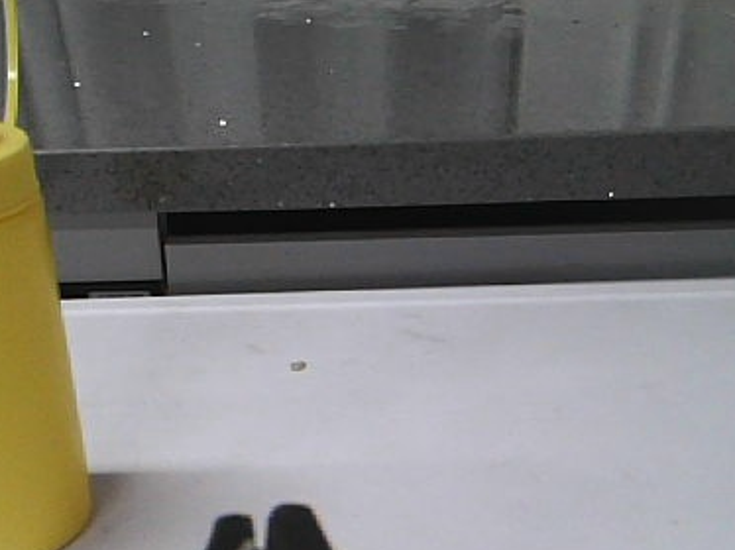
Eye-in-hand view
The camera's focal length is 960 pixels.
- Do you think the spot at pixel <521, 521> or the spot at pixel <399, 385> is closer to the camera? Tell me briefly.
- the spot at pixel <521, 521>
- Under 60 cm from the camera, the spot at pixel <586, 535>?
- yes
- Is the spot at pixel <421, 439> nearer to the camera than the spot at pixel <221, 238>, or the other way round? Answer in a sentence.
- The spot at pixel <421, 439> is the nearer one.
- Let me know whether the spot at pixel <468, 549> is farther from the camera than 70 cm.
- no
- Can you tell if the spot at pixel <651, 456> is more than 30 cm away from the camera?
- yes
